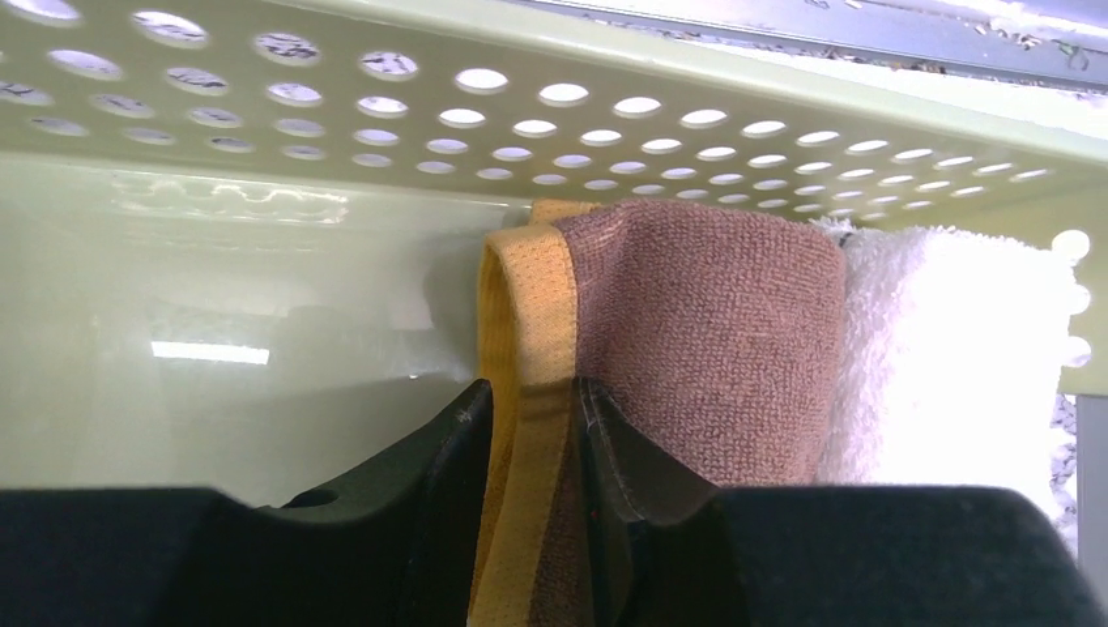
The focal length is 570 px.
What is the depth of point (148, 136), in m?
0.116
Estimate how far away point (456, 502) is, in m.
0.095
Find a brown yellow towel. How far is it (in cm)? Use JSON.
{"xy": [667, 297], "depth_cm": 12.5}
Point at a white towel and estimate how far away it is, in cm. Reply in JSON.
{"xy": [955, 293], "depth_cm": 13.6}
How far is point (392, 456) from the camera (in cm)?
9.2
